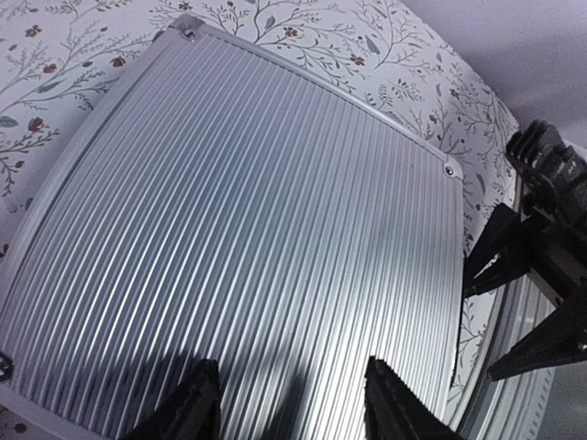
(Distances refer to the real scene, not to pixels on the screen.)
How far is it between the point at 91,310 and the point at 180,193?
0.054 meters

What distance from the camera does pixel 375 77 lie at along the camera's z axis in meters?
0.294

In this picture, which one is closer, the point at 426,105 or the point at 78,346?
the point at 78,346

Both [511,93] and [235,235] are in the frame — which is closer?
[235,235]

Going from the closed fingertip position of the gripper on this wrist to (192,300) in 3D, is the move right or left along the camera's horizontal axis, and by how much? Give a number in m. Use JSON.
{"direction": "left", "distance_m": 0.034}

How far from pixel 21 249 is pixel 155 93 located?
86mm

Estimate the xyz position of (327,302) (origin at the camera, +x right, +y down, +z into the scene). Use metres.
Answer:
(0.015, 0.034, 0.119)

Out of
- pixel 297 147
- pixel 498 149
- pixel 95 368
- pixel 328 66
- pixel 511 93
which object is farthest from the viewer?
pixel 511 93

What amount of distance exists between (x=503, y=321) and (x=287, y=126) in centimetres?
27.5

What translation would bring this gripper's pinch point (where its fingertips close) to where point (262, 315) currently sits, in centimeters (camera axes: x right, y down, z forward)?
(-1.0, -1.6, 1.5)

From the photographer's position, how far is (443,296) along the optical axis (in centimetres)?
14.5

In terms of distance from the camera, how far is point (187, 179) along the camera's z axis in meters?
0.117

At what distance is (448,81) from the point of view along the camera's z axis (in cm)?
36.6

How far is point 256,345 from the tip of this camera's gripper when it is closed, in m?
0.017

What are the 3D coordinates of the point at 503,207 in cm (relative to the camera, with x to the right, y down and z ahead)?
(14.7, -0.6, 18.2)

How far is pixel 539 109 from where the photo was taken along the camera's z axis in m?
0.441

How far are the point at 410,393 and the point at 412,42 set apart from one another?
43.7 centimetres

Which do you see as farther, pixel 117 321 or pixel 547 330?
pixel 547 330

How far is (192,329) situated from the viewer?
0.320ft

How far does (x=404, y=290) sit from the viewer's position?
13.7cm

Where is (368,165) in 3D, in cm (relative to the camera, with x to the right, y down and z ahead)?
(4.0, -2.6, 15.5)

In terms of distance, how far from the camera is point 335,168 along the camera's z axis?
0.478ft

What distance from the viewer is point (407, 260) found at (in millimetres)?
144

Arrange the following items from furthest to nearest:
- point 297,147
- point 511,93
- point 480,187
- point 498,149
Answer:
point 511,93, point 498,149, point 480,187, point 297,147

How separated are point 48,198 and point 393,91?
309 mm

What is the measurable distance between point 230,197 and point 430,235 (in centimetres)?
10.6

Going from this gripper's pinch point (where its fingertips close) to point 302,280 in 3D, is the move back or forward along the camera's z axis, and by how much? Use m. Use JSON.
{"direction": "forward", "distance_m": 0.025}
